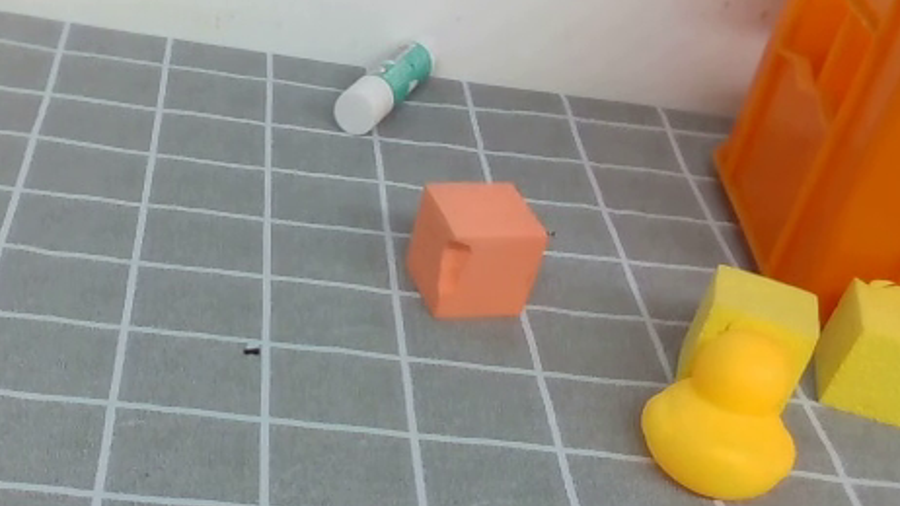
[request] To get the orange cube at (x=476, y=246) onto the yellow rubber duck, is the required image direction down or up?
[reply] down
[request] Is the orange cube at (x=476, y=246) less wide than 2.7 centimetres?
[reply] nope
[request] In comparison with the yellow rubber duck, is the orange cube at (x=476, y=246) positioned left or right in the photo?
[reply] left
[request] With the orange cube at (x=476, y=246) as the reference, is the crate at (x=815, y=164) to its left or right in the image?
[reply] right
[request] which way does the crate at (x=815, y=164) move in the image to get to the orange cube at (x=476, y=246), up or down?
[reply] down
[request] Does the yellow rubber duck come in narrower than 2.1 centimetres?
[reply] nope
